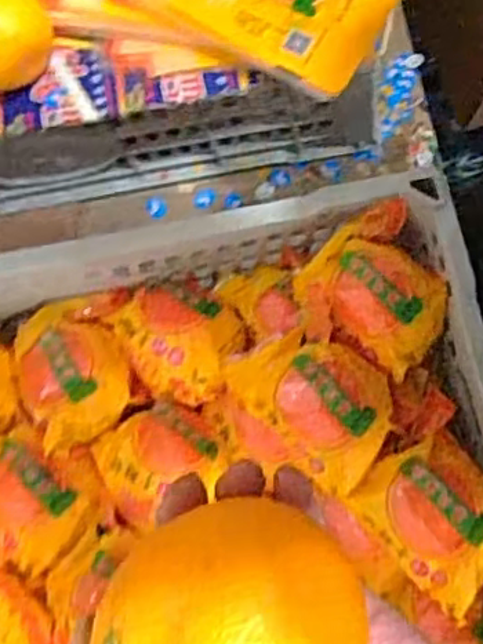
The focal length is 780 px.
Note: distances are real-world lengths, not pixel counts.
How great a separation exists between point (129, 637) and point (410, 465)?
0.976ft

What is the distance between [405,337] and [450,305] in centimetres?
4.4

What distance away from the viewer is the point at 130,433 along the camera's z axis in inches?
23.18

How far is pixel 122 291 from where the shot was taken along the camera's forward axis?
622 mm

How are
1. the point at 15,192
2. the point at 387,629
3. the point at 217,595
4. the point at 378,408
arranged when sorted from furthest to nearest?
the point at 15,192 > the point at 378,408 > the point at 387,629 > the point at 217,595

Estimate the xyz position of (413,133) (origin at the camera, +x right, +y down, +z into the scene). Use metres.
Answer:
(0.168, -0.184, 0.736)

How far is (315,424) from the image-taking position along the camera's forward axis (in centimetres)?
51.8

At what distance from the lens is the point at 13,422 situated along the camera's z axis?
0.616 metres

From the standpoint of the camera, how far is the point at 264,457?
1.979 ft

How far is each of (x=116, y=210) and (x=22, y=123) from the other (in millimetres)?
200

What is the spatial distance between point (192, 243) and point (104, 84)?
0.455 ft

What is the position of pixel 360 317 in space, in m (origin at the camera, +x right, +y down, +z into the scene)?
(0.082, -0.004, 0.542)

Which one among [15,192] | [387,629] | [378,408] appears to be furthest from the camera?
[15,192]

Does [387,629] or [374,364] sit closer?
[387,629]

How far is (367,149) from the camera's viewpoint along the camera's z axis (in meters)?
0.733

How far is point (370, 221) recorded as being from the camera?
0.548m

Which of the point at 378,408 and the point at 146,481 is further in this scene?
the point at 146,481

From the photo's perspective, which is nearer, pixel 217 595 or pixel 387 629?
pixel 217 595

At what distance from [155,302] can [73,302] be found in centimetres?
6.0

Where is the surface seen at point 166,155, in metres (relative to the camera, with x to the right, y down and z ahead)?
(-0.068, -0.152, 0.709)

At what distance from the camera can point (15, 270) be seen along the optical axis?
553 millimetres

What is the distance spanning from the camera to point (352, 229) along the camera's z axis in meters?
0.547

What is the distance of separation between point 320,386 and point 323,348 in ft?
0.082
